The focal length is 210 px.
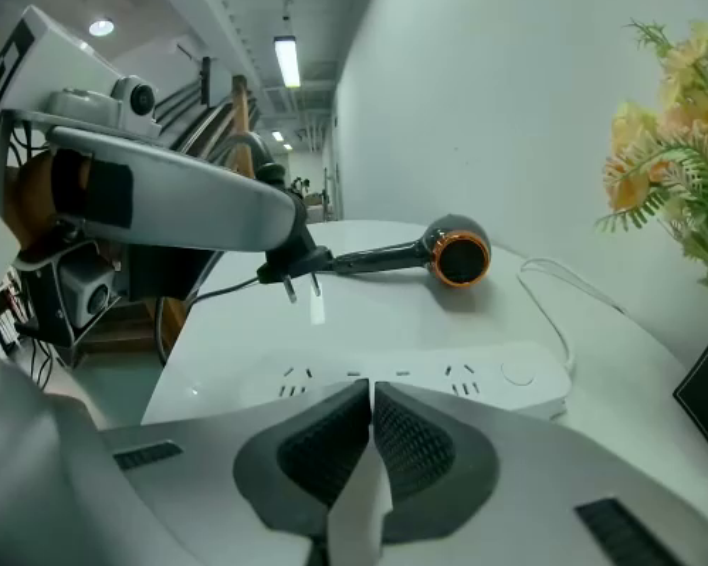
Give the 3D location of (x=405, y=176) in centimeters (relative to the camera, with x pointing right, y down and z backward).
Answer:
(23.5, -50.0, -92.0)

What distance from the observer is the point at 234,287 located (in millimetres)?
324

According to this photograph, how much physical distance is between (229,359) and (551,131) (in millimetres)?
571

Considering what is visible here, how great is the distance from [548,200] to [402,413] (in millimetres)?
427

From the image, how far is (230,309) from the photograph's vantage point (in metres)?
0.275

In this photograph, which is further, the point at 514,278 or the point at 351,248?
the point at 351,248

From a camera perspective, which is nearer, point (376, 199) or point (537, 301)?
point (537, 301)

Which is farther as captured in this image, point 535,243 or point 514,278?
point 535,243

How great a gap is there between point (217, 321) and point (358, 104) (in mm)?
2175

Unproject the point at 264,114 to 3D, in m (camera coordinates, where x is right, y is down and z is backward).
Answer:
(-1.894, -3.428, -3.559)

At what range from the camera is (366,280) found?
0.320 m

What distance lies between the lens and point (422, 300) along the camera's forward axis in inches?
10.34

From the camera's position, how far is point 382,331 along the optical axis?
0.221 meters

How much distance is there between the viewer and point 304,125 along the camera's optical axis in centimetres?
370.0

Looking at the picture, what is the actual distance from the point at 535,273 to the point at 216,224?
0.419 metres

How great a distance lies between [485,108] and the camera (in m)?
0.361

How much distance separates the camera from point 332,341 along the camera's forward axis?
0.216m
